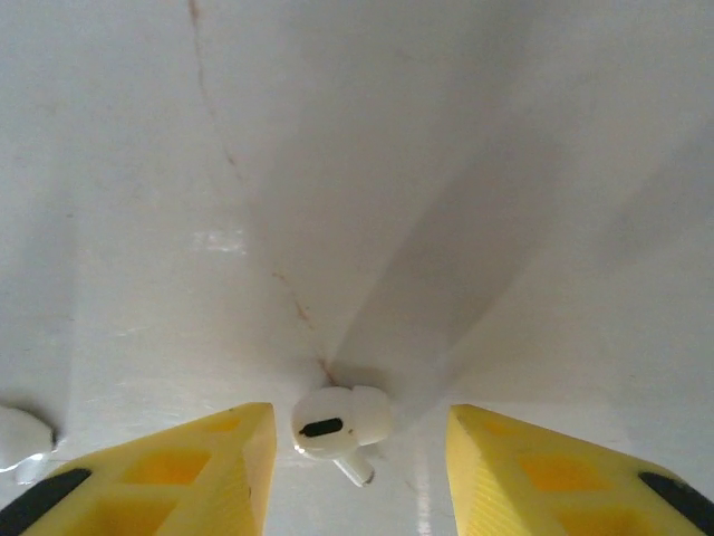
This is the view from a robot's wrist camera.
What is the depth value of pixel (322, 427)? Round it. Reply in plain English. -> Looking through the camera, pixel (322, 427) is about 9 cm away.
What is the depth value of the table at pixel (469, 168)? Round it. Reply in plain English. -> Looking through the camera, the table at pixel (469, 168) is about 7 cm away.
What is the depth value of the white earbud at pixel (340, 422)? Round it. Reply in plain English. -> Looking through the camera, the white earbud at pixel (340, 422) is about 9 cm away.
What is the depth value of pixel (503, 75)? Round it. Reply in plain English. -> Looking through the camera, pixel (503, 75) is about 6 cm away.
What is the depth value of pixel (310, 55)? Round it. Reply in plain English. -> Looking through the camera, pixel (310, 55) is about 7 cm away.
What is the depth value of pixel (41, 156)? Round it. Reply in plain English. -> Looking through the camera, pixel (41, 156) is about 8 cm away.
